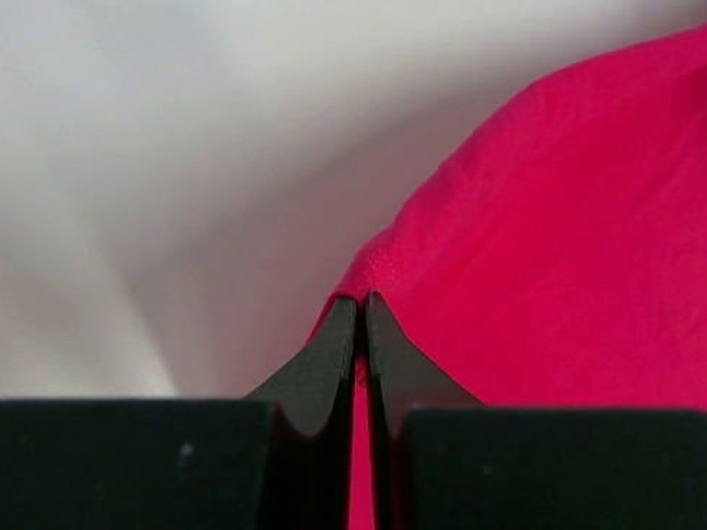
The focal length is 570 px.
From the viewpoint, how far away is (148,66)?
0.884 ft

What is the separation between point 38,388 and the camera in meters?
0.25

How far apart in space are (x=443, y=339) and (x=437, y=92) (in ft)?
0.49

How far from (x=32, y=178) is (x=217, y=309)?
0.329 feet

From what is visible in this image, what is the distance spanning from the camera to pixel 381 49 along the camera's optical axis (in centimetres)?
32.4

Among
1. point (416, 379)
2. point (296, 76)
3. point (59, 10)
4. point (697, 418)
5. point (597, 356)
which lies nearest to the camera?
point (697, 418)

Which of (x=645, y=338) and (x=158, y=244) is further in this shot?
(x=645, y=338)

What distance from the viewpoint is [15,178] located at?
245 millimetres

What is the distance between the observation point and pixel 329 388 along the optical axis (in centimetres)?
8.7

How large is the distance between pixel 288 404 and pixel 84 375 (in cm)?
20.8

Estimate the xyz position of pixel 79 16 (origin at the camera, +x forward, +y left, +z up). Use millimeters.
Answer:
(258, 127, 115)

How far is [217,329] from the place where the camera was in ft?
0.92

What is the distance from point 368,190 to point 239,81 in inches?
3.55

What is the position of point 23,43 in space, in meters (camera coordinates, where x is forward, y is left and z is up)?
(0.248, 0.146, 0.098)

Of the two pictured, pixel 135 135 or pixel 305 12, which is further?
pixel 305 12

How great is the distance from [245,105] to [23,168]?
106mm

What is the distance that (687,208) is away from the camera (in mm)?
417

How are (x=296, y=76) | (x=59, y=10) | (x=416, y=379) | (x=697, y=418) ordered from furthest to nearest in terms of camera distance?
1. (x=296, y=76)
2. (x=59, y=10)
3. (x=416, y=379)
4. (x=697, y=418)

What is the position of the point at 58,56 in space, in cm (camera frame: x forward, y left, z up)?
(25.3, 13.4, 9.4)

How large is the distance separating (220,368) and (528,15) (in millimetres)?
303

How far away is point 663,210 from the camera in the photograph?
1.327 ft

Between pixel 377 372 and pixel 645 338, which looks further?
pixel 645 338

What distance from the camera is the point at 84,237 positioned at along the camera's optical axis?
256mm
